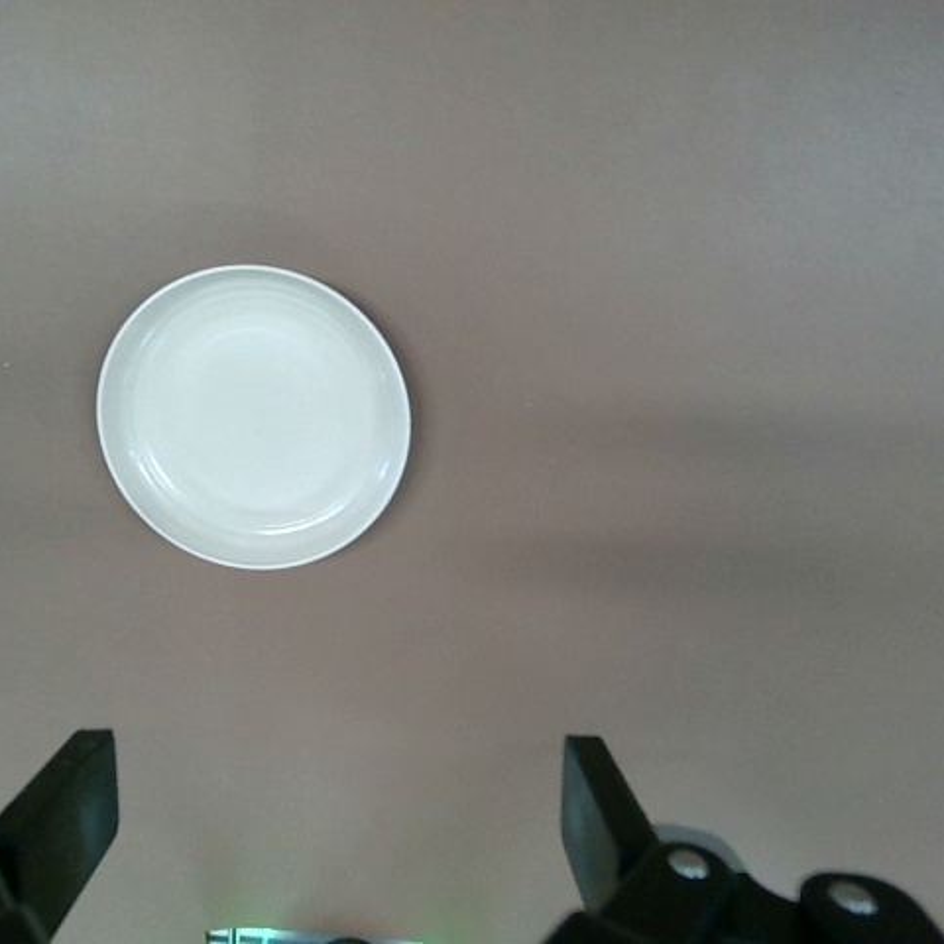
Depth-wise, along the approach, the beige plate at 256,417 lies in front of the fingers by 13.8 in.
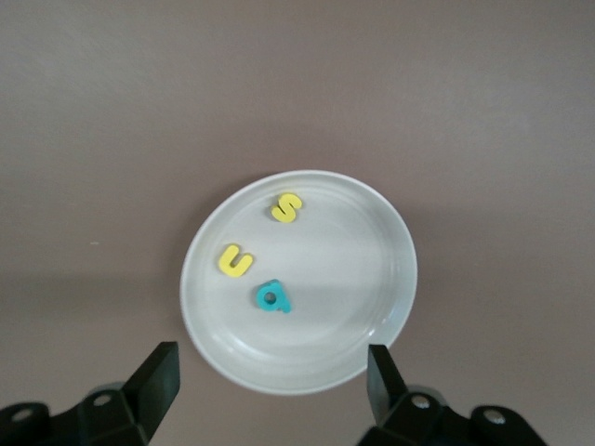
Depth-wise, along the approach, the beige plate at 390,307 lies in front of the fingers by 6.3 in.
